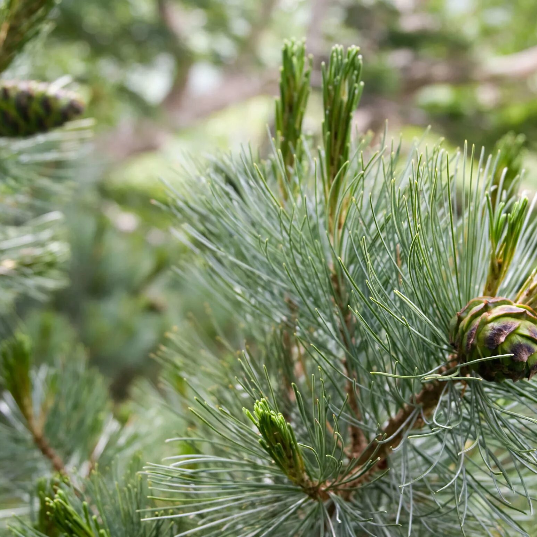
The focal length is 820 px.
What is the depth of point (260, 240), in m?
0.306
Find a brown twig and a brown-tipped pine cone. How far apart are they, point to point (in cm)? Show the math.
Brown twig: pixel (394, 432), depth ≈ 28.7 cm
Brown-tipped pine cone: pixel (28, 109), depth ≈ 37.7 cm
Gap in the image plane ≈ 21.5 cm
Depth gap = 37.7 - 28.7 = 9.0 cm
Straight-line distance = √(gap in the image plane² + depth gap²) = √(21.5² + 9.0²) = 23.3 cm
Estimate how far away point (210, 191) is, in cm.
32.0
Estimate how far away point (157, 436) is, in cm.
44.2
